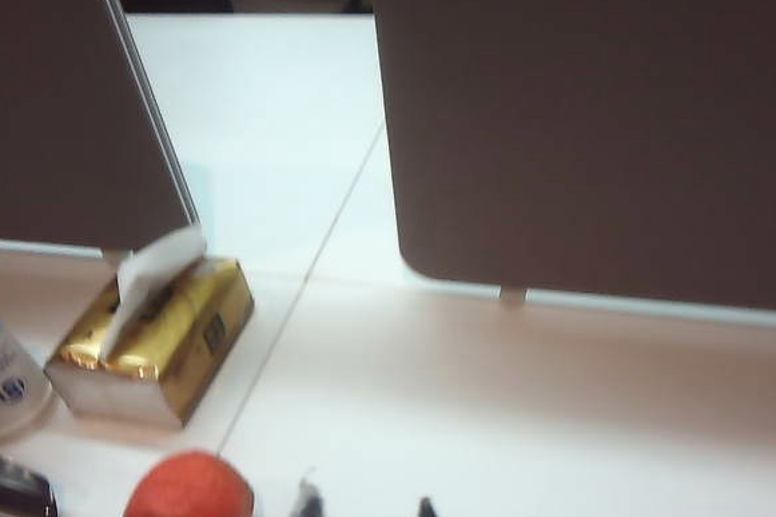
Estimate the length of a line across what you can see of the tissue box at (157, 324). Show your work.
Actual size ≈ 13.5 cm
Endpoints: (103, 415), (193, 265)
Size in the image = sqrt((193 - 103)^2 + (415 - 265)^2) = 175 px
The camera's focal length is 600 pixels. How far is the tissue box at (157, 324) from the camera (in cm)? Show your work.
Depth = focal length * actual size / size in the image = 600 * 13.5 / 175 = 46.3 cm
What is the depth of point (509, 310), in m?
0.544
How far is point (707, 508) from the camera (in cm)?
39.6
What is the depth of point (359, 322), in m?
0.543
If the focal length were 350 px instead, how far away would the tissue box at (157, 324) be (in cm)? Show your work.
Depth = focal length * actual size / size in the image = 350 * 13.5 / 175 = 27.0 cm
